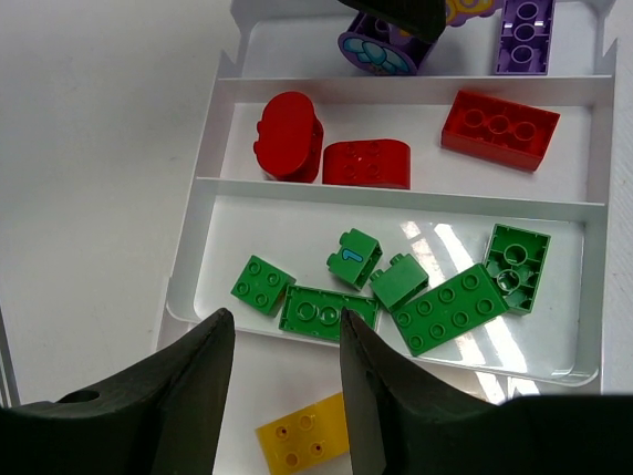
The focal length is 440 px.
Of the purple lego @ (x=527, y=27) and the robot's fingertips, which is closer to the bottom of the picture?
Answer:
The robot's fingertips.
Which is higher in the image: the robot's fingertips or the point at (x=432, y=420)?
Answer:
The robot's fingertips.
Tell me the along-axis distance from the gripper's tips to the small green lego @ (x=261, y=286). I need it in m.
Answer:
0.099 metres.
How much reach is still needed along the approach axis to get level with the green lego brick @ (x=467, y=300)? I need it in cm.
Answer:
6.5 centimetres.
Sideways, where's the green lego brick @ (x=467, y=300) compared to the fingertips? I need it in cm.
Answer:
Right: 10.1 centimetres.
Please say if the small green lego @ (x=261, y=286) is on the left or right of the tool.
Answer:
Left.
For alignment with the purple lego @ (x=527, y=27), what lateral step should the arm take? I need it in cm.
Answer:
Right: 15.2 centimetres.
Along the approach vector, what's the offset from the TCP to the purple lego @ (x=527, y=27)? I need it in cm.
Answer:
22.2 centimetres.
